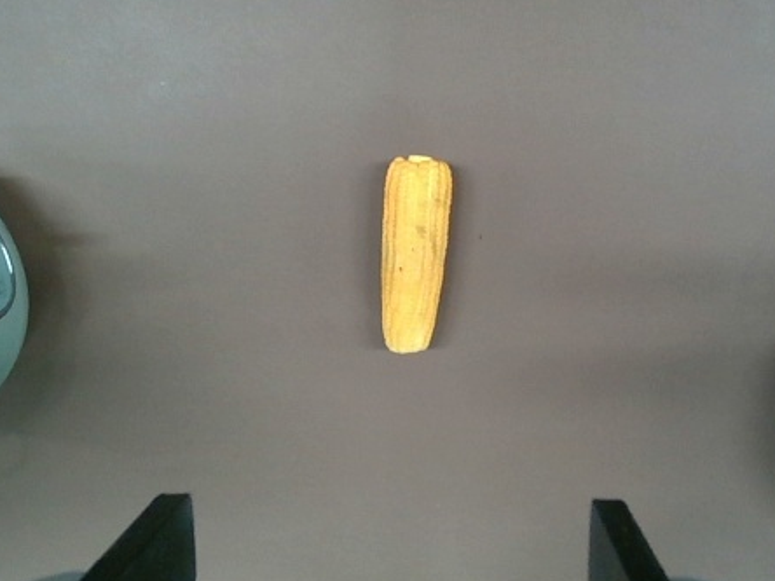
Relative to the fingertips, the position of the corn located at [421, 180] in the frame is higher.
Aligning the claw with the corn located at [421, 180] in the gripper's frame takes 1 mm left and 86 mm up.
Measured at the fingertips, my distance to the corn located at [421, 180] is 359 mm.
